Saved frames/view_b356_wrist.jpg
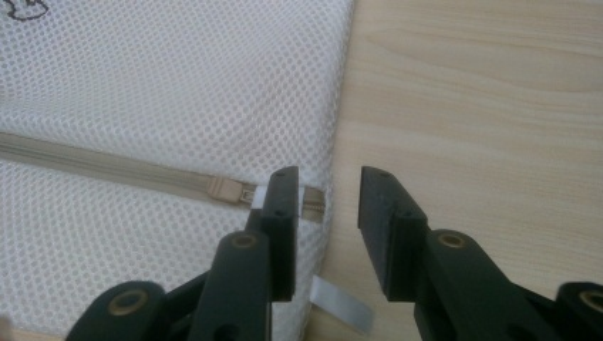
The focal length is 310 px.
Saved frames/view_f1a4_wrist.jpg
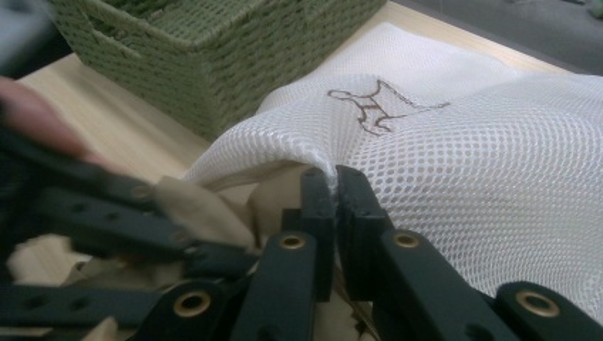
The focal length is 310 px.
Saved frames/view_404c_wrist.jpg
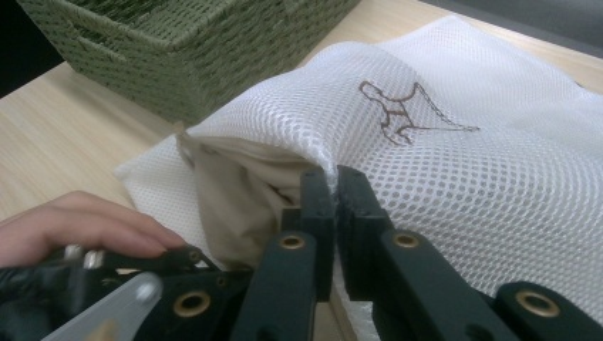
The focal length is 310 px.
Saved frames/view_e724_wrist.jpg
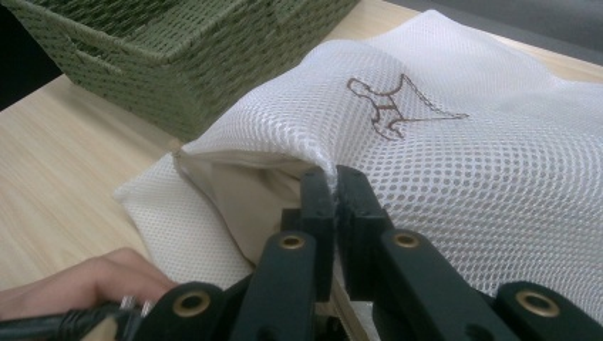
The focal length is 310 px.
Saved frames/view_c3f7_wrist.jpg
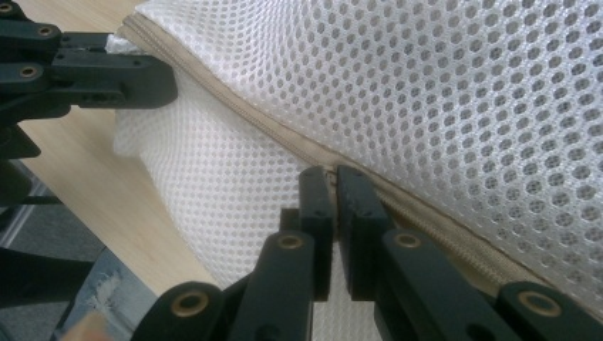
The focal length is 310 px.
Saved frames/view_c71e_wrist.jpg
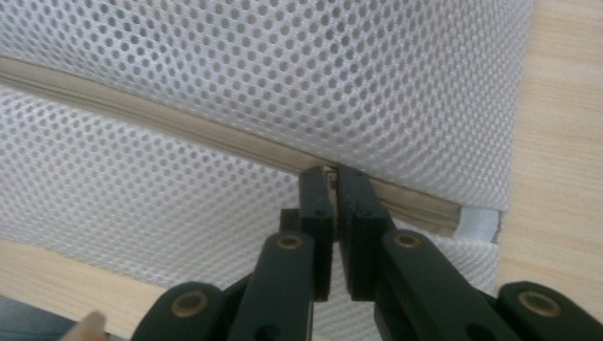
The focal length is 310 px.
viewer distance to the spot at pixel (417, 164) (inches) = 3.7
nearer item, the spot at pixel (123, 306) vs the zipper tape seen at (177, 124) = zipper tape seen at (177, 124)
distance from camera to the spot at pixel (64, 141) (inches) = 4.2
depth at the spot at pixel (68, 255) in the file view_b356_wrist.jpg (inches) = 5.0
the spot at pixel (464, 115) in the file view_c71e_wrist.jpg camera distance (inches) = 3.9
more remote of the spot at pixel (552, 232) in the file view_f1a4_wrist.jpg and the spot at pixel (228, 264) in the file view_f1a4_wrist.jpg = spot at pixel (552, 232) in the file view_f1a4_wrist.jpg
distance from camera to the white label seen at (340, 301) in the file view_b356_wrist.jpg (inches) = 5.6
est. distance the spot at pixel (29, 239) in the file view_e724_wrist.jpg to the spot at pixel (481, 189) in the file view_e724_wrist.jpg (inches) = 14.7
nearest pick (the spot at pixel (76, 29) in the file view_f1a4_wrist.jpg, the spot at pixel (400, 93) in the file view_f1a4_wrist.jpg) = spot at pixel (400, 93) in the file view_f1a4_wrist.jpg
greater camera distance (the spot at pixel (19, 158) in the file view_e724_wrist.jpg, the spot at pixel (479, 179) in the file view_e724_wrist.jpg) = spot at pixel (19, 158) in the file view_e724_wrist.jpg
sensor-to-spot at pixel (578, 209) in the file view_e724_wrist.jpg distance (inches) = 6.0
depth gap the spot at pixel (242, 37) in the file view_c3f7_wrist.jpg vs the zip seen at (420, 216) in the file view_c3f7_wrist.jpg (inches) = 1.4
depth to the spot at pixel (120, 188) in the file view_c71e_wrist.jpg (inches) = 4.2
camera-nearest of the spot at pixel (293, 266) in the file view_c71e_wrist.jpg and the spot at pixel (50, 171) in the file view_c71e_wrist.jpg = spot at pixel (293, 266) in the file view_c71e_wrist.jpg
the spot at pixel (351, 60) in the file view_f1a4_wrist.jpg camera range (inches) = 14.7
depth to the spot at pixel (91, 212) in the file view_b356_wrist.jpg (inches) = 5.1
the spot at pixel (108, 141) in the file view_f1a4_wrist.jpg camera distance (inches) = 12.6
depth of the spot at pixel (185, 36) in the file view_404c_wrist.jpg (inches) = 9.1
